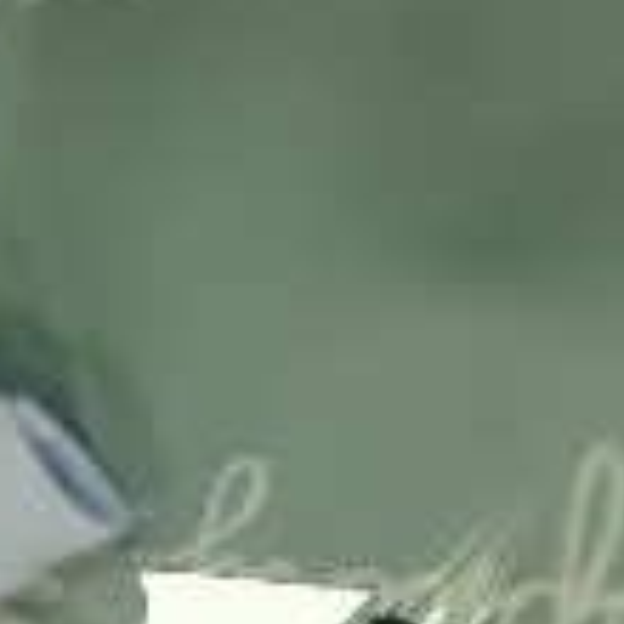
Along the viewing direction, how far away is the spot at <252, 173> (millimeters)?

Its depth is about 219 mm.

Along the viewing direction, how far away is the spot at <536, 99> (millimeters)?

Its depth is about 192 mm.

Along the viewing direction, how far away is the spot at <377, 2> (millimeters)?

Its depth is about 198 mm.

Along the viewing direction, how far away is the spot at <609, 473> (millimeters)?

Its depth is about 207 mm.

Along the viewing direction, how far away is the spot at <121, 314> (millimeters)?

Its depth is about 246 mm.

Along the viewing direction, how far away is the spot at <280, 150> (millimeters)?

Its depth is about 215 mm.

